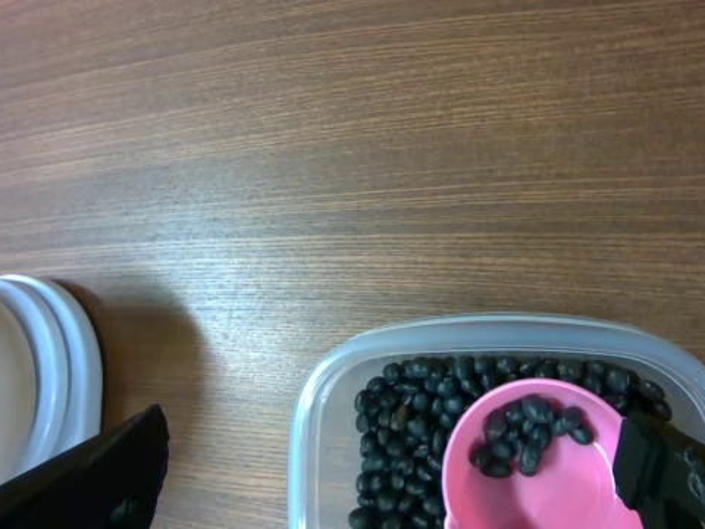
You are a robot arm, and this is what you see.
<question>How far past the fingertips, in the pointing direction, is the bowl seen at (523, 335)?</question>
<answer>About 7 cm</answer>
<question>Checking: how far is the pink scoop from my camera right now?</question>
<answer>About 19 cm</answer>
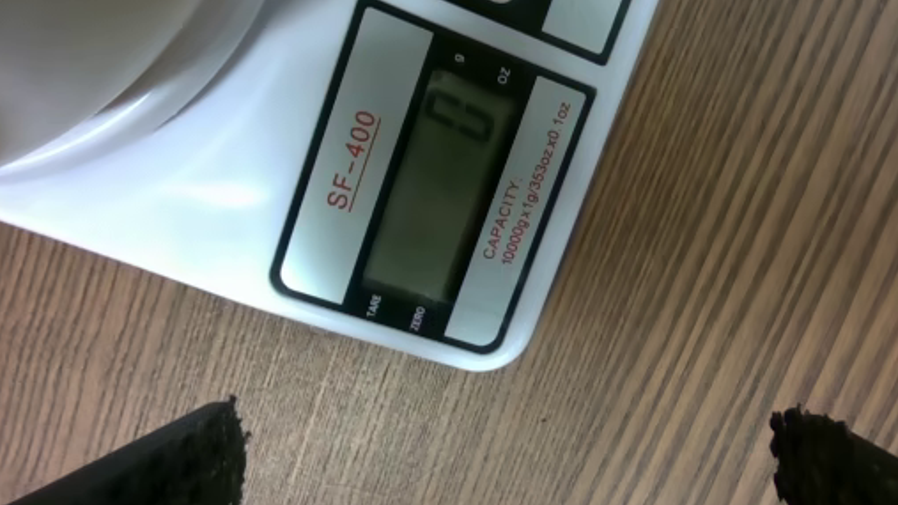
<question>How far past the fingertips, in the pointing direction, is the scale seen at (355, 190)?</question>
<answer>About 5 cm</answer>
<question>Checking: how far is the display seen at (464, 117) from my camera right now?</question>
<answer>About 13 cm</answer>
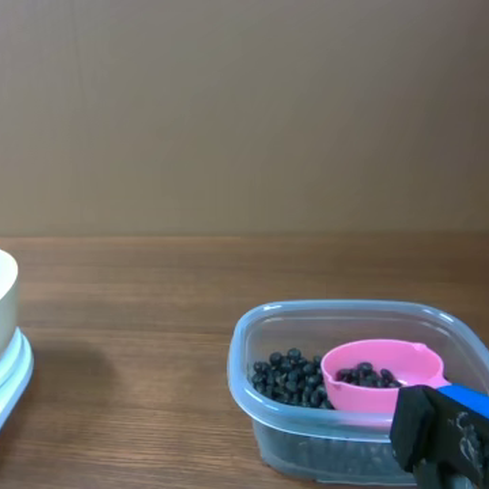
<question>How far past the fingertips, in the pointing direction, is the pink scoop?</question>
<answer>About 17 cm</answer>
